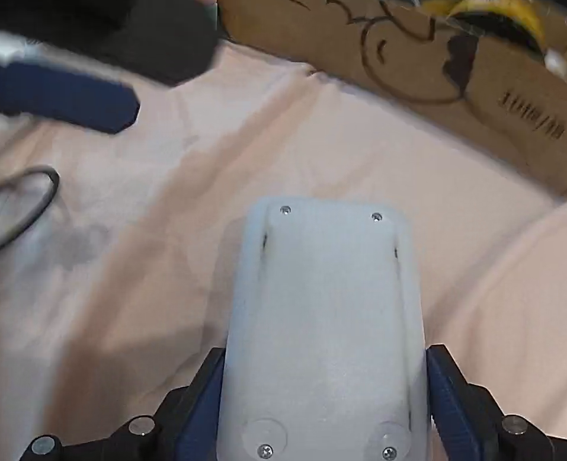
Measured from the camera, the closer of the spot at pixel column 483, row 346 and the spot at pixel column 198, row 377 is the spot at pixel column 198, row 377.
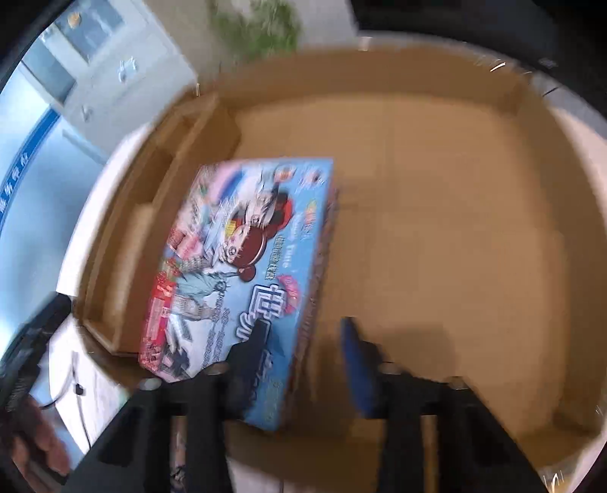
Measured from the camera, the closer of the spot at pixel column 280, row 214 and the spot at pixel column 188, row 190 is the spot at pixel column 280, row 214.
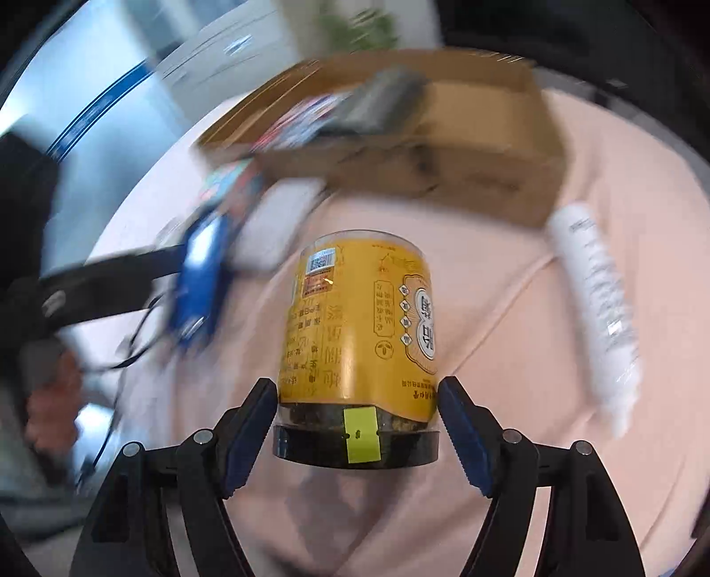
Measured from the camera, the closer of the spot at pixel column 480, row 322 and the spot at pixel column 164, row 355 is the spot at pixel column 480, row 322.
